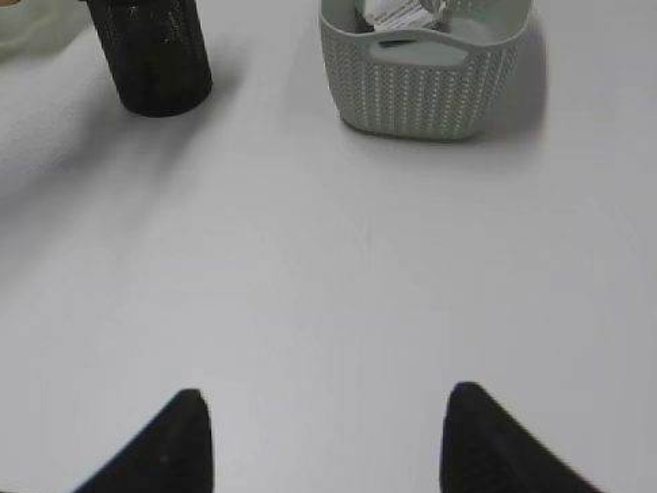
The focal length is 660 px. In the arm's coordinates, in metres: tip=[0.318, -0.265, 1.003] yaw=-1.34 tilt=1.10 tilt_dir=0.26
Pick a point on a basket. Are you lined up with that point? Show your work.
Basket: pixel (428, 84)
Where the gripper would land if lowered straight down: below the image
Offset right in the image ≈ 0.067 m
Offset up in the image ≈ 0.349 m
Image right, in the arm's axes = (cos(yaw), sin(yaw)) = (cos(-1.34), sin(-1.34)) = (0.229, -0.973)
Image up, in the arm's axes = (-sin(yaw), cos(yaw)) = (0.973, 0.229)
Move = offset right × image right + offset up × image up = 0.067 × (0.229, -0.973) + 0.349 × (0.973, 0.229) = (0.355, 0.015) m
Goal = tip + move = (0.318, -0.265) + (0.355, 0.015) = (0.673, -0.250) m
Distance to move = √(0.355² + 0.015²) = 0.355 m
Lined up (within 0.02 m)? 0.355 ≥ 0.02, so no
